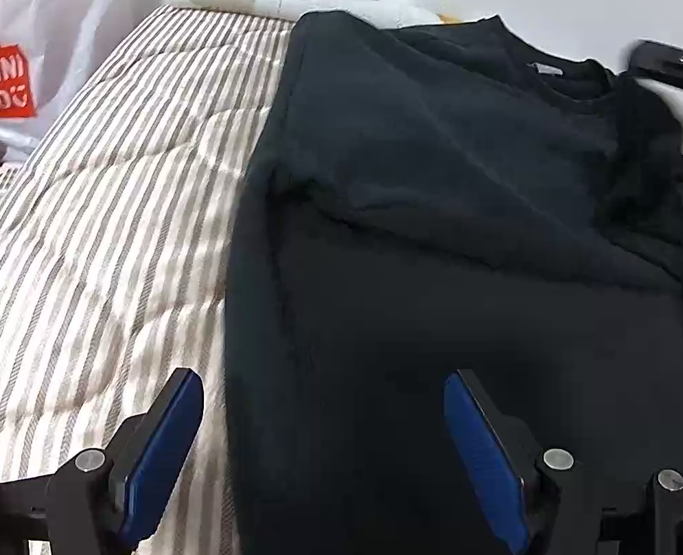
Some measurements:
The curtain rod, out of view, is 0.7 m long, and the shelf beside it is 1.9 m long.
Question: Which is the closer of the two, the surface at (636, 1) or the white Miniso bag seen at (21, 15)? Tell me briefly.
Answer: The white Miniso bag seen at (21, 15).

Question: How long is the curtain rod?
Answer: The curtain rod is 0.7 m long.

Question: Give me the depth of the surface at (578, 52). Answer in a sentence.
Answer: Its depth is about 42.3 centimetres.

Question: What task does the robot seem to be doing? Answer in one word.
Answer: Folding

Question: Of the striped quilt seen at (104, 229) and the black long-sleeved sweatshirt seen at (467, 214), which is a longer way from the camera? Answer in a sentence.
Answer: I think the black long-sleeved sweatshirt.

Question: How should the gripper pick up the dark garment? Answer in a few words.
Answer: Pinch an edge and lift gently.

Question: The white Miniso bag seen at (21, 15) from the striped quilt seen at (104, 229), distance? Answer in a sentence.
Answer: They're about 28.4 centimetres apart.

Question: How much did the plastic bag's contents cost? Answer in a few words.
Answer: Can't tell from the photo.

